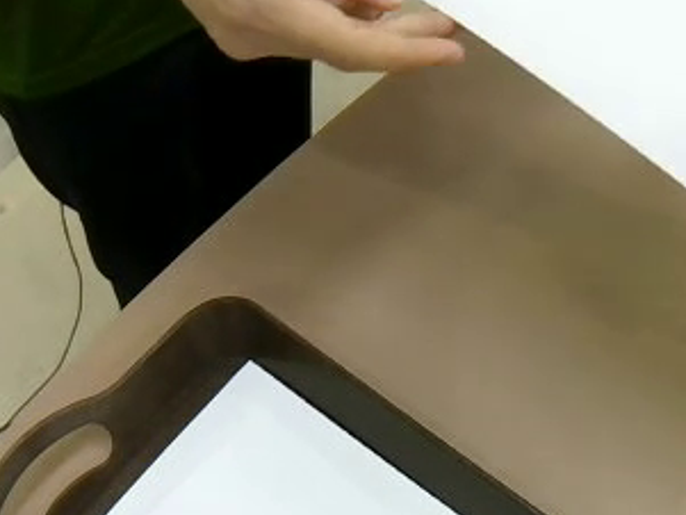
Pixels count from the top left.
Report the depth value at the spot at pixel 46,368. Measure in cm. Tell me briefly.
143cm.
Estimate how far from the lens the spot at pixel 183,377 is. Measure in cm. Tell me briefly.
Roughly 43cm from the viewpoint.
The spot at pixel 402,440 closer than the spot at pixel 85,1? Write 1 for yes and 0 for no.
1
